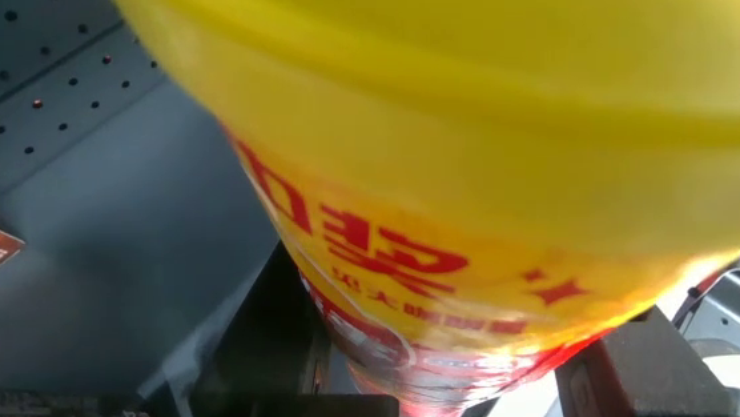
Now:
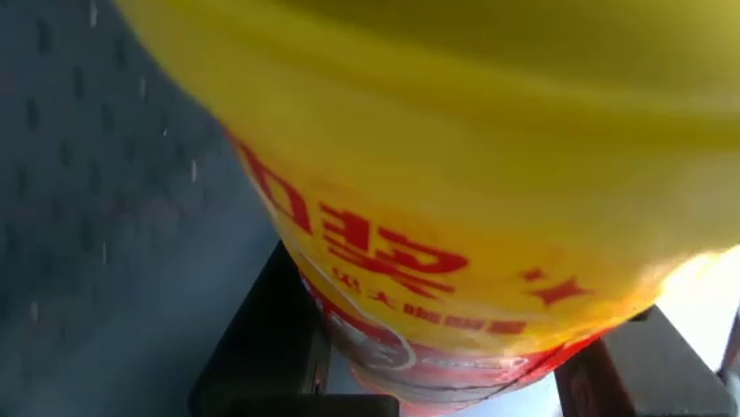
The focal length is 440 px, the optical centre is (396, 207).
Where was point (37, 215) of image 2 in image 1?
[41, 7]
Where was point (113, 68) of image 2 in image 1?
out of view
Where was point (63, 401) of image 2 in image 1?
[62, 197]
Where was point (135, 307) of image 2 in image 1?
[132, 129]
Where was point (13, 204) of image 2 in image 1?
out of view
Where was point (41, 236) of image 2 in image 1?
[45, 31]
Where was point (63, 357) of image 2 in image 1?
[65, 162]
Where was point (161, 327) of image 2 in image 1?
[154, 148]
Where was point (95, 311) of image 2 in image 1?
[96, 128]
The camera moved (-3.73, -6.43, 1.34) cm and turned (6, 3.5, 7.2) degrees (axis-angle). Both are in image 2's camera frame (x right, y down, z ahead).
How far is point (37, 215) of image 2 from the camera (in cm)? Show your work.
Same point in image 1: (41, 7)
Lens distortion: small
With the camera's turn undone = (41, 7) rotated by (-6, -3.5, -7.2) degrees = (-12, 99)
Parallax in y = 99 - 215 = -116 px
Pixels from centre = 99 - 207 = -108 px
Depth = (focal length · move down - pixels from centre · move ahead) / parallax = (440 · (-6.43) - (-108) · 1.34) / (-116) = (-2829.2 - (-144.72)) / (-116) = -2684.48 / (-116) = 23.1 cm
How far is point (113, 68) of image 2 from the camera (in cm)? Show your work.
Same point in image 1: out of view, so can't triangulate
Depth by eye ≈ 22.8 cm
